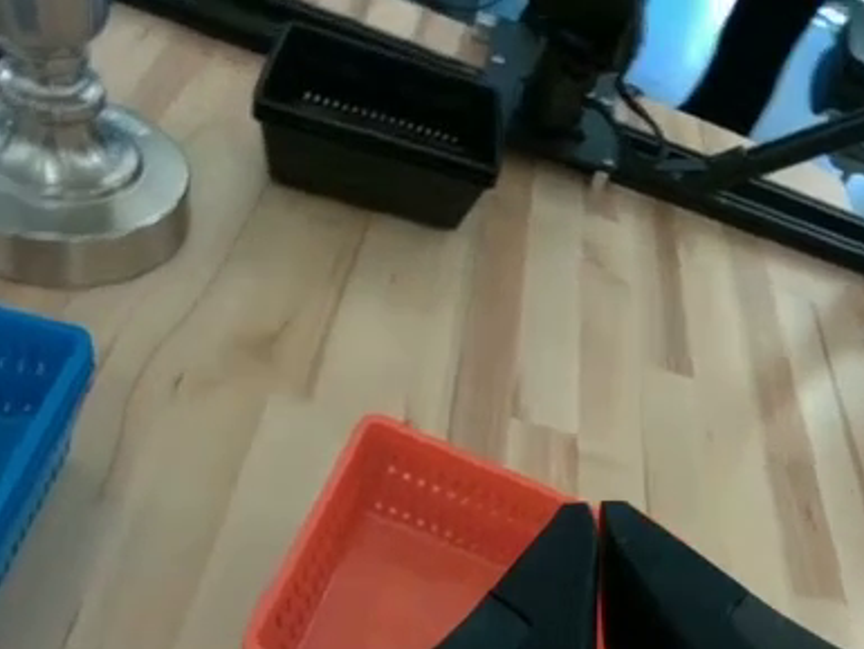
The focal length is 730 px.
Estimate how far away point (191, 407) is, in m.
0.369
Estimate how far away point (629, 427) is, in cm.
47.0
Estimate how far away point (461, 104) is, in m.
0.553
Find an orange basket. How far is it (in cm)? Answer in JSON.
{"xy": [423, 522], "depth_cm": 35.0}
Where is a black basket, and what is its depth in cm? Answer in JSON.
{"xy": [418, 120], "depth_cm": 56.1}
